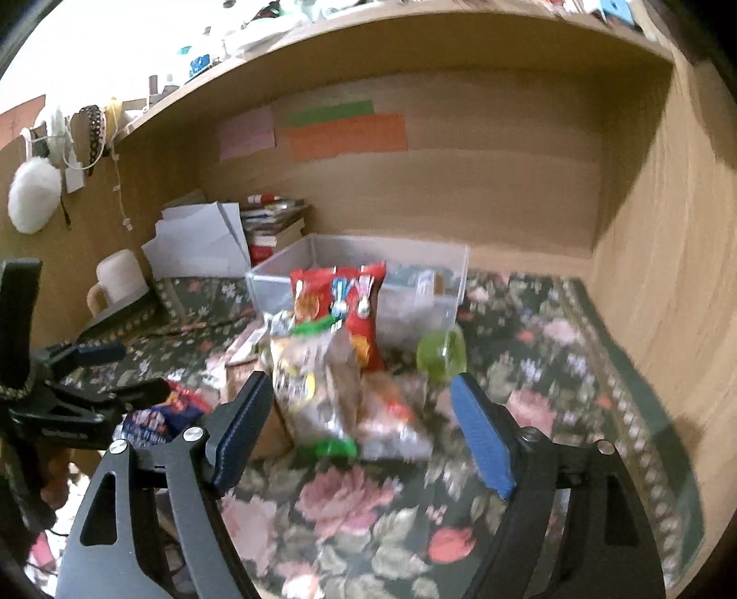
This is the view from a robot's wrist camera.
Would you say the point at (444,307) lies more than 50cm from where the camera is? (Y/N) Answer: N
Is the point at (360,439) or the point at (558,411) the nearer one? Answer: The point at (360,439)
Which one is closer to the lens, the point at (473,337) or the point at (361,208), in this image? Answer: The point at (473,337)
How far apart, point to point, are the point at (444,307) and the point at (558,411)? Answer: 14.5cm
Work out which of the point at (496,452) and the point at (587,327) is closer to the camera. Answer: The point at (496,452)
